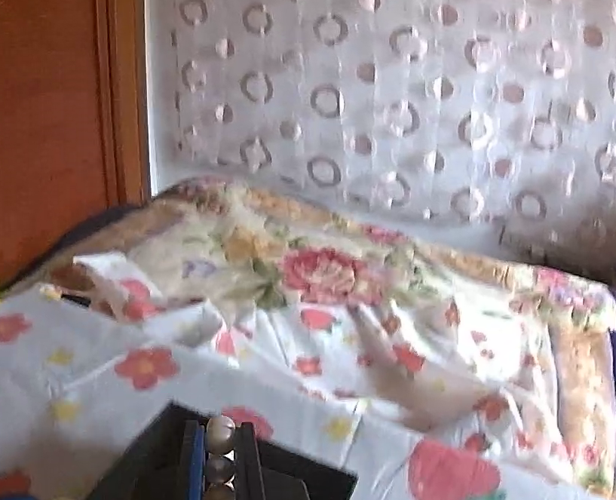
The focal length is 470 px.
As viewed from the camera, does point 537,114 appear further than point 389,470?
Yes

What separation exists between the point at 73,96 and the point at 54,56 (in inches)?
5.01

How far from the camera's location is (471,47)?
1.674 meters

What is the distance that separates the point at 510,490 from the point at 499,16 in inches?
71.40

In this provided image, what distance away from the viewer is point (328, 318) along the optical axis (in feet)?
3.067

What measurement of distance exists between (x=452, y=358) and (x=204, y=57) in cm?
175.4

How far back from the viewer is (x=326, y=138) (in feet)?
6.627

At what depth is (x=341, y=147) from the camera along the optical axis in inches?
79.33

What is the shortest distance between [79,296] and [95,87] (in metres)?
0.662

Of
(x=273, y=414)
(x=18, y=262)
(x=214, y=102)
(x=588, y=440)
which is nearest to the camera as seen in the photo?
(x=273, y=414)

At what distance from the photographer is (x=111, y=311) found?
2.374 ft

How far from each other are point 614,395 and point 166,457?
3.119 feet

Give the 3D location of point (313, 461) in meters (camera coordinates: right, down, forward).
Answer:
(0.006, 0.118, 0.243)

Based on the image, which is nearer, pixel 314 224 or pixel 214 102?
pixel 314 224

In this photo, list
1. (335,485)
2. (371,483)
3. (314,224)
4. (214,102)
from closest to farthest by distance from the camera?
(335,485)
(371,483)
(314,224)
(214,102)

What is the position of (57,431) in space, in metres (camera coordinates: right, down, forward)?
(-0.188, 0.136, 0.295)

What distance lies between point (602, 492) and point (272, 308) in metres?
0.736

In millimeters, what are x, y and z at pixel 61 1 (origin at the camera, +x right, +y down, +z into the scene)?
(-559, -646, 912)

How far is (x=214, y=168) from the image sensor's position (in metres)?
2.234

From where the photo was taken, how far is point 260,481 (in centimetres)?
8.7

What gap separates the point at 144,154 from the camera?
2.247 m

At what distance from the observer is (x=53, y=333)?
15.74 inches

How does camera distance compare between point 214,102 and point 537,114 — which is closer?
point 537,114
